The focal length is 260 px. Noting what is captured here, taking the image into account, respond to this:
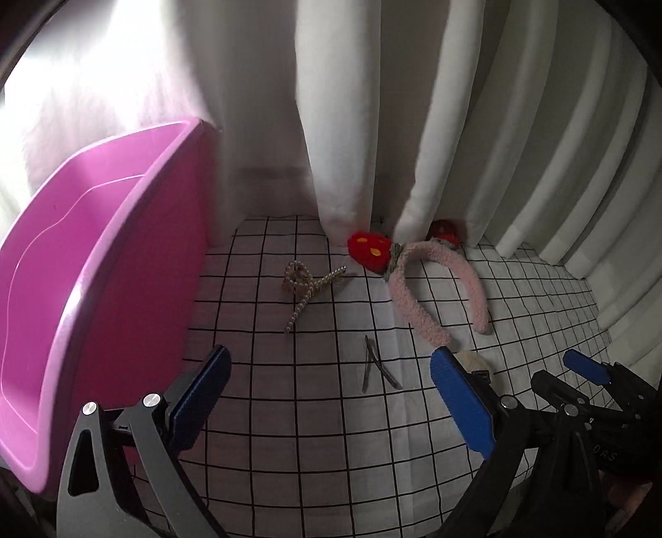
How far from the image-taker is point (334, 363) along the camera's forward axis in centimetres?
26.9

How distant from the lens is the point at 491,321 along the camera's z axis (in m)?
0.32

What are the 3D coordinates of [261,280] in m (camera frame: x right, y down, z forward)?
(-0.091, 0.005, 0.325)

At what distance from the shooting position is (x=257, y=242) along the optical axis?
0.36m

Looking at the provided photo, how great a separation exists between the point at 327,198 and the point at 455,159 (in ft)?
0.60

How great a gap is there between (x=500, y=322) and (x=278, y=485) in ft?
1.20

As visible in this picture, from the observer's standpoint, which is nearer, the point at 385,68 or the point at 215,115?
the point at 385,68

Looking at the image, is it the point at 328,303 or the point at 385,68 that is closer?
the point at 385,68

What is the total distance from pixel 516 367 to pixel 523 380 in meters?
0.02

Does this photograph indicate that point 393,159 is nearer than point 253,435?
No

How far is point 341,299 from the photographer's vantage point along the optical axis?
321 millimetres

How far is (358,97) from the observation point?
0.20 m

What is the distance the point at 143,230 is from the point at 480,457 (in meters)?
0.41

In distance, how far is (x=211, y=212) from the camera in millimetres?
309

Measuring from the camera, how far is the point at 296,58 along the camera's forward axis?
0.20 metres

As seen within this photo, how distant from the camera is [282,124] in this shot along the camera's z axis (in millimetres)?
289

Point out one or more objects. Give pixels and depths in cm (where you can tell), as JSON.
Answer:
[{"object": "purple tub", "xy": [82, 269]}, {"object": "pink fluffy headband", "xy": [430, 289], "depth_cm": 34.6}]

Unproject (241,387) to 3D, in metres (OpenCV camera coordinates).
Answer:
(-0.095, 0.117, 0.241)
